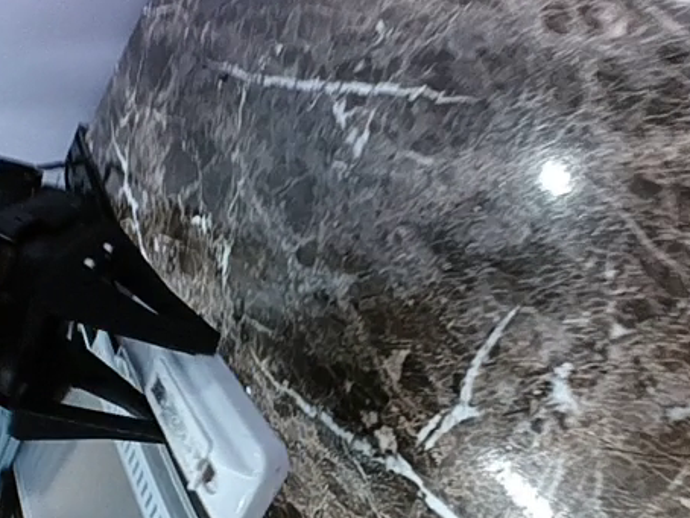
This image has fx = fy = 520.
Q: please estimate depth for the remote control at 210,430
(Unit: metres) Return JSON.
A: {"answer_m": 0.183}
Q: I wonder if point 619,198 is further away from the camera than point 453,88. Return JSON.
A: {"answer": false}
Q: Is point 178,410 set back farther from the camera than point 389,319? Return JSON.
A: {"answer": false}
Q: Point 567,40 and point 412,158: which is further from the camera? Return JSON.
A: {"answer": "point 412,158"}
